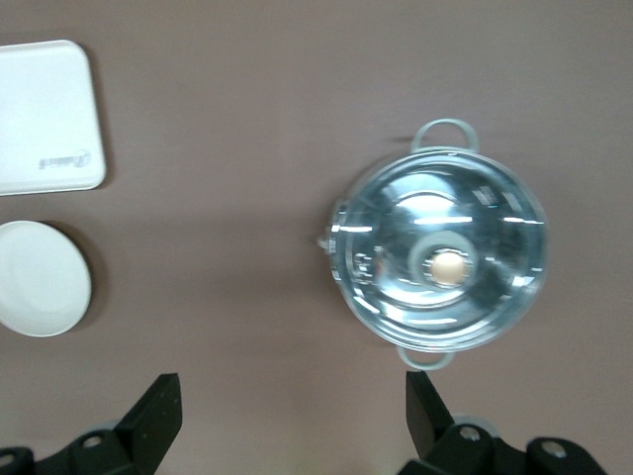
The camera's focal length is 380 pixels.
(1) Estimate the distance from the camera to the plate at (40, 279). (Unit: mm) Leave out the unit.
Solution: 647
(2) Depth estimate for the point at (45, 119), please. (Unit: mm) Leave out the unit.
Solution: 593
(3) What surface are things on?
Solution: A plain brownish-grey tabletop
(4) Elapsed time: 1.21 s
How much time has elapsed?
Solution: 1.21 seconds have elapsed.
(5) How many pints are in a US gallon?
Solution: Eight pints
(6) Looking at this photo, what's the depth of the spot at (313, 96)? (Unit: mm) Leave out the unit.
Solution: 550
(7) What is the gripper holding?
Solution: The gripper doesn't appear to be holding anything.
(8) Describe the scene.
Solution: A camera looks down on a plain tabletop. A round pot with a clear lid and two loop handles sits on the right, while a white rounded rectangular object and a white round dish are at the left edge. Two black gripper fingers reach in from the bottom.
